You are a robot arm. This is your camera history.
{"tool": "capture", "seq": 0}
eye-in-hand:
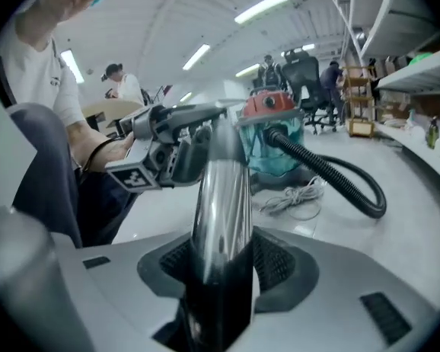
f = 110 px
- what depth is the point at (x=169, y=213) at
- 58.8 cm
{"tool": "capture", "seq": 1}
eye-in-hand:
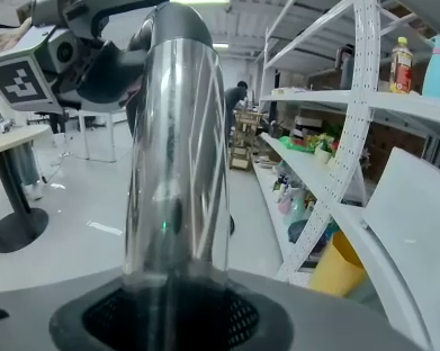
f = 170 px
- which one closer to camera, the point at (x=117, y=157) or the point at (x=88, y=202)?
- The point at (x=88, y=202)
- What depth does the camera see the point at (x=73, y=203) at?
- 117.3 cm
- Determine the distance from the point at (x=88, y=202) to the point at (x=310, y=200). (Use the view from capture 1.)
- 183.5 cm
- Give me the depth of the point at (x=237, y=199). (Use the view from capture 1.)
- 172.5 cm
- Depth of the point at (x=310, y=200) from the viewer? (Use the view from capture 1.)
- 121.2 cm
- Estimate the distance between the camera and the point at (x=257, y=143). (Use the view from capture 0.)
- 42.3 cm
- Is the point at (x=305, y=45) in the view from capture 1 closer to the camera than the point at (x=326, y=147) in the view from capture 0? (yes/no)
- No
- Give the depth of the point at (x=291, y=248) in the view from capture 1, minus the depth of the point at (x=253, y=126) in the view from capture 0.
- 57.3 cm
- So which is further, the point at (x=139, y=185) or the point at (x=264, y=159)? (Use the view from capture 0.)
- The point at (x=264, y=159)
